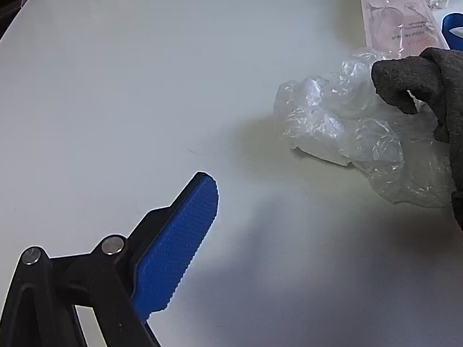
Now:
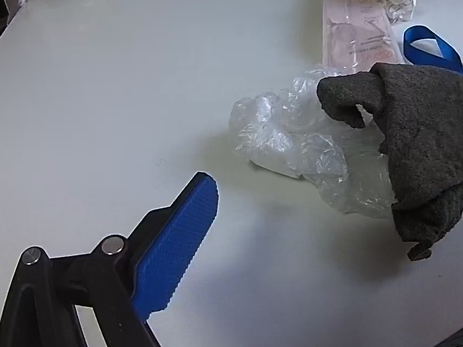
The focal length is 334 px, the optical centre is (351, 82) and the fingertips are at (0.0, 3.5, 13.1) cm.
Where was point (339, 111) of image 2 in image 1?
[396, 95]
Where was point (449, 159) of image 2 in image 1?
out of view
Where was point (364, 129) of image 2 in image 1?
[416, 115]
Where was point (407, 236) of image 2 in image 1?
out of view
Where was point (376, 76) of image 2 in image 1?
[430, 61]
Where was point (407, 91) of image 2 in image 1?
out of view
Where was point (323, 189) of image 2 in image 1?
[374, 177]
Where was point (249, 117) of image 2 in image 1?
[298, 100]
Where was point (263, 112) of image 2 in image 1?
[313, 95]
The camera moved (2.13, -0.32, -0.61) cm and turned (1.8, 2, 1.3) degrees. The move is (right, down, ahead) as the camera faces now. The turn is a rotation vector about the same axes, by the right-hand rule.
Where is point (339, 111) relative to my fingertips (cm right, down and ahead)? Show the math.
In image 1: (396, 95)
Lens distortion: small
Without the rotation = (396, 95) rotated by (-1.8, -2, -1.3) degrees = (385, 105)
Shift in x = 385 - 339 = 46 px
Pixels from centre = 385 - 351 = 34 px
Depth = (focal length * move right - pixels from centre * move ahead) / shift = (334 * 2.13 - 34 * (-0.61)) / 46 = (711.42 - (-20.74)) / 46 = 732.16 / 46 = 15.9 cm
Right of the camera = (x - centre x) * depth / focal length = (339 - 351) * 15.9 / 334 = -0.6 cm
Down from the camera = (y - centre y) * depth / focal length = (111 - 82) * 15.9 / 334 = 1.4 cm
Offset = (right, down, depth) - fingertips = (-0.6, 1.4, 15.9) - (0.0, 3.5, 13.1) = (-0.6, -2.1, 2.8) cm
Would the fingertips close on that exact spot? no
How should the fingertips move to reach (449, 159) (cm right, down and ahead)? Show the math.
In image 1: out of view, so can't triangulate
Estimated depth ~ 14.5 cm
Right of the camera ~ 4.4 cm
Down from the camera ~ 3.5 cm
Offset = (right, down, depth) - fingertips = (4.4, 3.5, 14.5) - (0.0, 3.5, 13.1) = (4.4, 0.0, 1.4) cm
Would the fingertips close on that exact spot? maybe
